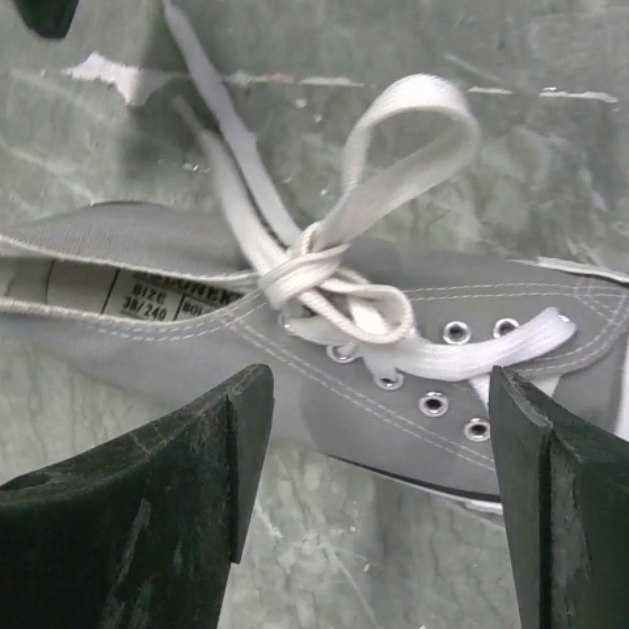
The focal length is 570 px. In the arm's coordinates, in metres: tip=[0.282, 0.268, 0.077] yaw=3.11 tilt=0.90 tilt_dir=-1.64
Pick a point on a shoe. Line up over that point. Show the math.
Shoe: at (160, 294)
Where the gripper would land: (379, 377)
Gap right in the image ≈ -0.064 m
Gap up in the image ≈ 0.024 m
Image right, in the arm's axes = (cos(yaw), sin(yaw)) = (cos(3.11), sin(3.11)) = (-1.000, 0.032)
Image up, in the arm's axes = (-sin(yaw), cos(yaw)) = (-0.032, -1.000)
Move = gap right × image right + gap up × image up = -0.064 × (-1.000, 0.032) + 0.024 × (-0.032, -1.000) = (0.063, -0.026) m
Goal = tip + move = (0.282, 0.268) + (0.063, -0.026) = (0.345, 0.242) m
Length of the move = √(0.063² + (-0.026)²) = 0.068 m
Lined up already (within 0.02 m)? 0.068 ≥ 0.02, so no
